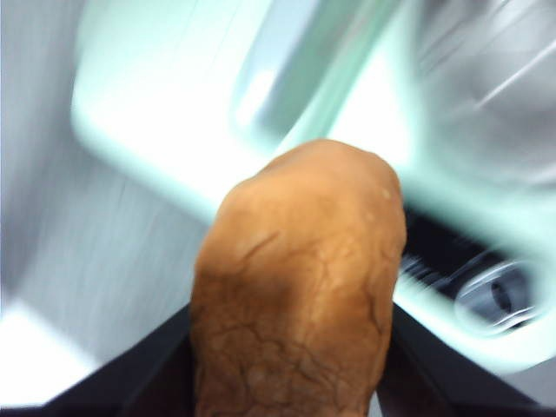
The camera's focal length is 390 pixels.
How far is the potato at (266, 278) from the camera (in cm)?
8.9
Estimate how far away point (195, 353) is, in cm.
9.1
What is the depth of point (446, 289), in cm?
23.6
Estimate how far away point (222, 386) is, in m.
0.088
